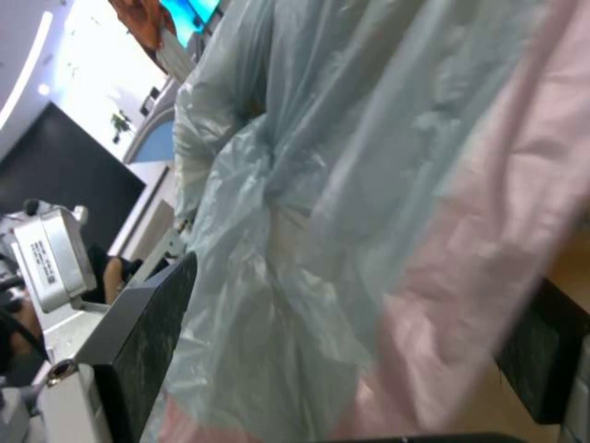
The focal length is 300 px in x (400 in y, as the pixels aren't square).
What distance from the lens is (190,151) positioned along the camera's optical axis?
0.601ft

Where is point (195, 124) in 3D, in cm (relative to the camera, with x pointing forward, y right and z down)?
(17.7, -6.0, -4.3)

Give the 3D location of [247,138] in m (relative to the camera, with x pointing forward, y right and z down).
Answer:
(0.153, -0.025, -0.032)

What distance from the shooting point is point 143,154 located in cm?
475.7

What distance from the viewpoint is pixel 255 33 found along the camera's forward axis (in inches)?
5.80

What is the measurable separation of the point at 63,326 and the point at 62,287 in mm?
15

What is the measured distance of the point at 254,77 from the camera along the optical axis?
159 millimetres

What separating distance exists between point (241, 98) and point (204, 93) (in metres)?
0.022

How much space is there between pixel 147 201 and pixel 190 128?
539.2cm

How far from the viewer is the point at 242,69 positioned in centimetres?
15.8

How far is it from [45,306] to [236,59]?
0.136 m

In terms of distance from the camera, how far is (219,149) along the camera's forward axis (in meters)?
0.175

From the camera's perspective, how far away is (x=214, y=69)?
0.542ft

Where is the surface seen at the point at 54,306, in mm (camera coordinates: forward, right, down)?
(153, -125, 32)

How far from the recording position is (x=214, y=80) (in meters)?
0.167

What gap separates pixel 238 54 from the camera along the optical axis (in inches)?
6.09
